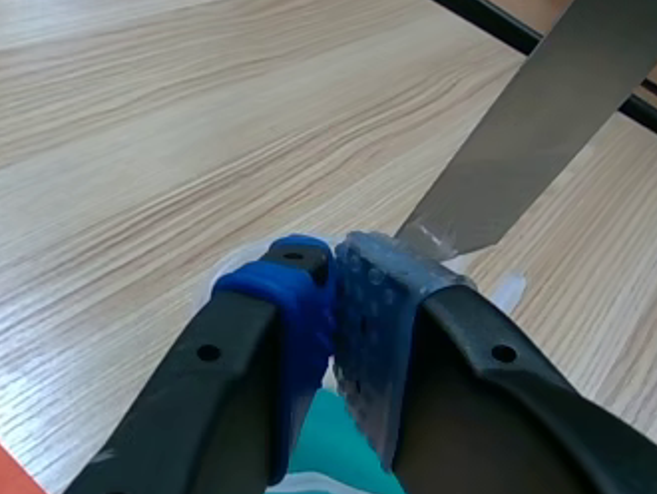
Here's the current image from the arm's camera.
* **more distant of the point at x=265, y=198 / the point at x=186, y=291:** point at x=265, y=198
* **farther-by the point at x=74, y=353 vs the point at x=375, y=413 (inches):** 6
* **less depth (the point at x=92, y=265 vs the point at x=385, y=194):** point at x=92, y=265
* **the point at x=644, y=343 z distance from camera (inches):** 16
* **distance between the point at x=375, y=413 and the point at x=92, y=265 (inches):** 9
